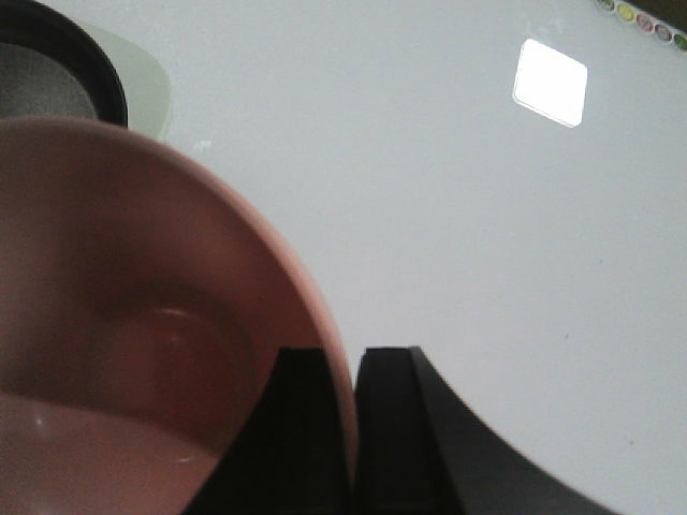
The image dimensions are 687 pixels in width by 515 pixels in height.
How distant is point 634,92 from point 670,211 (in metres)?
0.141

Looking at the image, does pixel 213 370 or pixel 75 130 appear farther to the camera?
pixel 213 370

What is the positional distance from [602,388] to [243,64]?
41.9 cm

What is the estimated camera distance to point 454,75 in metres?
0.515

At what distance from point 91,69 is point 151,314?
8.78 inches

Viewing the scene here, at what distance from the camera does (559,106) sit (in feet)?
1.806

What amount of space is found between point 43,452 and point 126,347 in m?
0.036

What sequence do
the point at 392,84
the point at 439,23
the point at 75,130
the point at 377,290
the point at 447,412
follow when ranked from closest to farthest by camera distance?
the point at 447,412, the point at 75,130, the point at 377,290, the point at 392,84, the point at 439,23

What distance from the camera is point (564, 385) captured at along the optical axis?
1.505 feet

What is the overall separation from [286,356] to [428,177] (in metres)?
0.386

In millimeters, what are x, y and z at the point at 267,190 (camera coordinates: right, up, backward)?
(-58, 43, -419)

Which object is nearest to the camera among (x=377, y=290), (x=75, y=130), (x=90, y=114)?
(x=75, y=130)

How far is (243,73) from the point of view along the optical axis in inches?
17.37

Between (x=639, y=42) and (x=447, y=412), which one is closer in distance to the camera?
(x=447, y=412)

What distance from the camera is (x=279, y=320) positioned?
15.6cm

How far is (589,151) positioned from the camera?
1.791ft

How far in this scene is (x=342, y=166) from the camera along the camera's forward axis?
44.7 centimetres

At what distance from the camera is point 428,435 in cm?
8.3

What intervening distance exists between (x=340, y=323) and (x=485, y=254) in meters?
0.152

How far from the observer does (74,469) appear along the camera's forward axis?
0.154 m

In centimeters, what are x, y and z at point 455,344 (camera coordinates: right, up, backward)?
(9.5, -8.2, -43.5)

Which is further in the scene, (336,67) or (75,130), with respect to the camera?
(336,67)

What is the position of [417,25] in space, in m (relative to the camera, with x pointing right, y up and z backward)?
(0.075, 0.214, -0.518)
